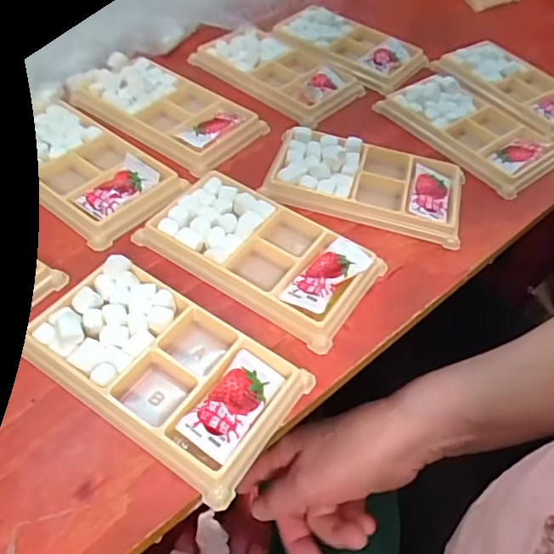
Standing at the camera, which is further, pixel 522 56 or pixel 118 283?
pixel 522 56

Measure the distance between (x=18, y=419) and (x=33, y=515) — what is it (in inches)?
1.84

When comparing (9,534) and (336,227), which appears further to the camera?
(336,227)

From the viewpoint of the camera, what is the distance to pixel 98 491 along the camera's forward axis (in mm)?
236

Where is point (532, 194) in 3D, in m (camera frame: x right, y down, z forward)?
(0.191, -0.062, 0.398)

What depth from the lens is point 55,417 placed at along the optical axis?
25.5cm

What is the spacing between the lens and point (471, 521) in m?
0.273

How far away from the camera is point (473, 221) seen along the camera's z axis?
0.368 meters

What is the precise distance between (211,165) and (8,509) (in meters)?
0.242

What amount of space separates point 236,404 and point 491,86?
38.4 centimetres

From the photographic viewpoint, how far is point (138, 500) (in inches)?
9.26

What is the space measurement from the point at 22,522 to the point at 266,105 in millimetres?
340

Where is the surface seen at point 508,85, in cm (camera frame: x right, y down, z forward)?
(20.9, -17.3, 48.0)

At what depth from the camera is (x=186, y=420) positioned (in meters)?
0.246

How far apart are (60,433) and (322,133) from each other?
0.269 meters

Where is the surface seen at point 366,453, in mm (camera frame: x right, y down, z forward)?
(55, 107, 324)

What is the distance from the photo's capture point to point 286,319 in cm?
29.5

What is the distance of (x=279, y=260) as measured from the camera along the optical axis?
32.2cm

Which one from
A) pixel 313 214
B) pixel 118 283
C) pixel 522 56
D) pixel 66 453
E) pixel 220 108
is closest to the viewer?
pixel 66 453

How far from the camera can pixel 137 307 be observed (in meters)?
0.285

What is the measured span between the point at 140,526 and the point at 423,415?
0.175 m

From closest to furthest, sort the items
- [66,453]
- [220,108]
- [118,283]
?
[66,453] < [118,283] < [220,108]

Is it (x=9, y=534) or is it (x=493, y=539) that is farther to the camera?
(x=493, y=539)
